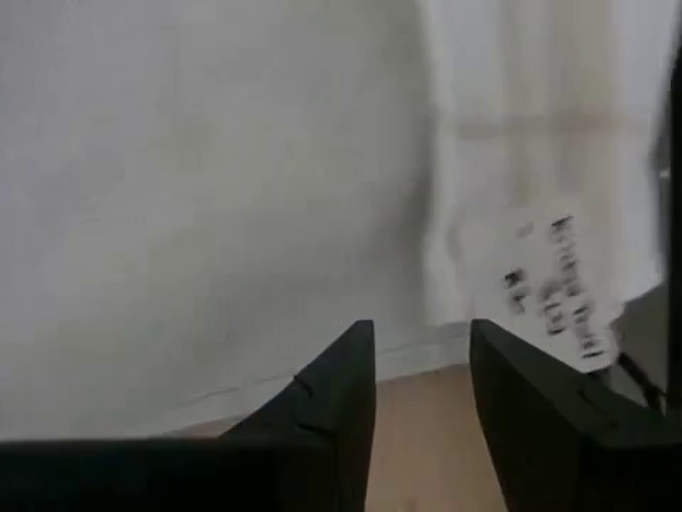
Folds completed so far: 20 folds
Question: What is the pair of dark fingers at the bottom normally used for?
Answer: Gripping and picking things up.

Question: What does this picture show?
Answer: A blurry close-up of pale cloth-like material with a tag bearing dark printing on the right, seen past two dark gripper fingers.

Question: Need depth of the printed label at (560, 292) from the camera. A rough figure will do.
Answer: 15 cm

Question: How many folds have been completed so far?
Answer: So far, 20 folds have been completed.

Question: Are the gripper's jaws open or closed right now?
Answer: Open, with a gap between them.

